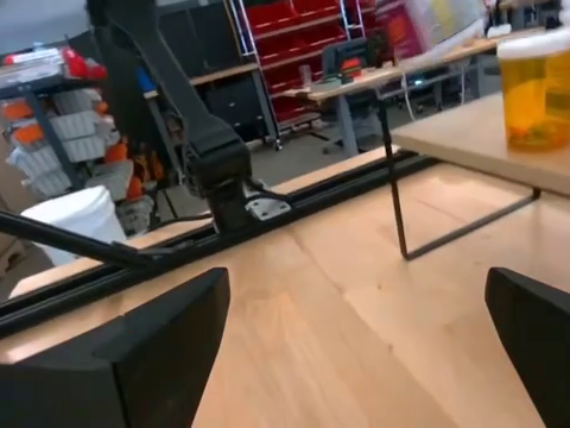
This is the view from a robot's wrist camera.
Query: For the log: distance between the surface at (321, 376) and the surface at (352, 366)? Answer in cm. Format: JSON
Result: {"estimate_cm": 2.6}
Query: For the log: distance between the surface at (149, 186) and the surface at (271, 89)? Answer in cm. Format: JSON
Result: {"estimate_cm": 165.2}
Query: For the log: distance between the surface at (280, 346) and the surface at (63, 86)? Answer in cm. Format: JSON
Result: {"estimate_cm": 250.6}
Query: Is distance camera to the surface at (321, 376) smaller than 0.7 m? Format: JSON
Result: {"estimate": true}
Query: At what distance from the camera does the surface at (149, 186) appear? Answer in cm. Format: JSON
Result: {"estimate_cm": 352.4}
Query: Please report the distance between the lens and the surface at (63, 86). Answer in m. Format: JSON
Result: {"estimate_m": 2.335}
